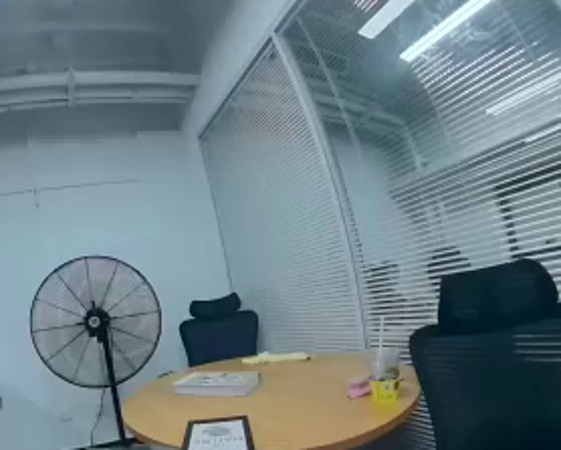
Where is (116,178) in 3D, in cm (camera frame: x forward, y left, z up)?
(228.0, 128.8, 43.4)

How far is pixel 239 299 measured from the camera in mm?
2034

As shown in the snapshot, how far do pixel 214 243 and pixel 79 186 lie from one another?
46.99 inches

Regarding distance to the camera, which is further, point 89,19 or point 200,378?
point 89,19

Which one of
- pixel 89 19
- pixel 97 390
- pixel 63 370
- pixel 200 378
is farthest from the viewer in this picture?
pixel 89 19

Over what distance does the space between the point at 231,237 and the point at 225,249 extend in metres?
0.134

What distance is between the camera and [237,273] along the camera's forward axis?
2.237 metres

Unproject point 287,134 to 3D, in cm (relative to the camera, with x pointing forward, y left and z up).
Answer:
(176.8, -5.2, 48.9)

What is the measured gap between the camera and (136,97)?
7.417 ft

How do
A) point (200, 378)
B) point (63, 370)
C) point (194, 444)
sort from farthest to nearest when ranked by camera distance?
1. point (63, 370)
2. point (200, 378)
3. point (194, 444)

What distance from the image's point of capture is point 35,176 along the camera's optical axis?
1904 millimetres

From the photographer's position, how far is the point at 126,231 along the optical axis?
7.128 feet

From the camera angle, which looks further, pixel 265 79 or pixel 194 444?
pixel 265 79

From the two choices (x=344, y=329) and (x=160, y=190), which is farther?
(x=160, y=190)

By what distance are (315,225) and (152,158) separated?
64.13 inches

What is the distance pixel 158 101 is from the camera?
8.014 feet

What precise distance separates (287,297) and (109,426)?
1.583 m

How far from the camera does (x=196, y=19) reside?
232.5cm

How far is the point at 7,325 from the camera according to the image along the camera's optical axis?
1438 mm

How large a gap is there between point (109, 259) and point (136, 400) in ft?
3.151

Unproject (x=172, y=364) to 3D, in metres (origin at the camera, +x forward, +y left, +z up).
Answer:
(2.011, 0.736, -1.026)

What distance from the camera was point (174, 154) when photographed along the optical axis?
8.700 ft

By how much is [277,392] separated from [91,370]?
1.164 meters
